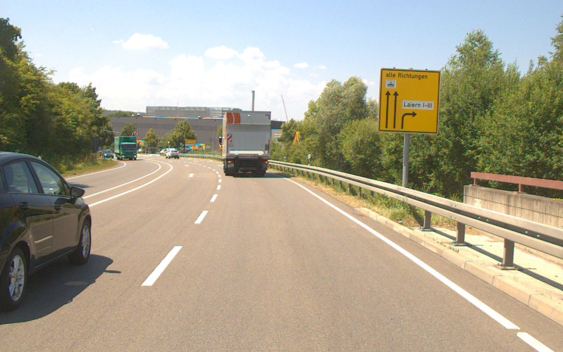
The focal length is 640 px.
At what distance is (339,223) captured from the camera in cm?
1392

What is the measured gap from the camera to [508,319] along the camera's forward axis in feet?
19.7

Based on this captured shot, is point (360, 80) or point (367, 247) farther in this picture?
point (360, 80)

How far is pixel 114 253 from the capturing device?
31.3 ft

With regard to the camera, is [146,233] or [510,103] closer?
[146,233]

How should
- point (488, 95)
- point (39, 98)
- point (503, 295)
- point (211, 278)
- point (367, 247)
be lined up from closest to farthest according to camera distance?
1. point (503, 295)
2. point (211, 278)
3. point (367, 247)
4. point (488, 95)
5. point (39, 98)

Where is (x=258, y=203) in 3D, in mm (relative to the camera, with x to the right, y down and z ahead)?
(-654, 753, 18920)

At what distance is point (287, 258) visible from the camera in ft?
30.4

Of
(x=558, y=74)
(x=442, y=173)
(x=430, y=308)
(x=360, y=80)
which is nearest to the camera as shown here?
(x=430, y=308)

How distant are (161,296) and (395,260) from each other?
3.72 metres

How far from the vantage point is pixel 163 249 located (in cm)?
1000

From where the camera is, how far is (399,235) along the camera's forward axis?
1181 centimetres

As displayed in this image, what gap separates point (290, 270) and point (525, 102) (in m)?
22.6

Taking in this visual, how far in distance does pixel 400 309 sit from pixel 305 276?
1.85 meters

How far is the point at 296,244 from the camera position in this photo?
414 inches

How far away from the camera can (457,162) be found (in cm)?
3498

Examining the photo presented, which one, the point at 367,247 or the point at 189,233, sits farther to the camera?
the point at 189,233

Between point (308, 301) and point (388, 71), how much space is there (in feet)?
50.7

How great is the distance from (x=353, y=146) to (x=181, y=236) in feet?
158

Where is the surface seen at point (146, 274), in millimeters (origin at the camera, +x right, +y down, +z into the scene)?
(-1676, 1159, 8066)

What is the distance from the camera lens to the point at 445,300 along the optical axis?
22.0 ft

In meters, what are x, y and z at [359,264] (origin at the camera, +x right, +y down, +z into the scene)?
(1.07, 1.15, 8.79)

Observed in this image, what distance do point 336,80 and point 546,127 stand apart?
4621 centimetres
